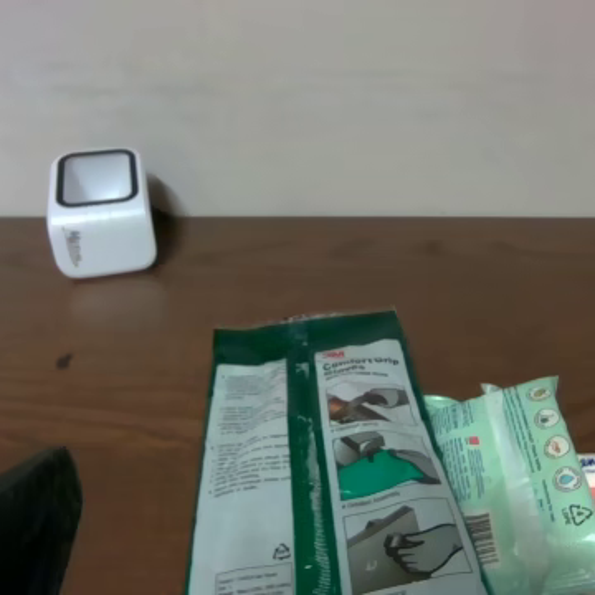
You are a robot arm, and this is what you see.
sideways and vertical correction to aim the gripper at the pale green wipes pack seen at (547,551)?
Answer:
right 88 mm; down 121 mm
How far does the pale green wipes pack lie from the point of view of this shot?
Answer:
226 mm
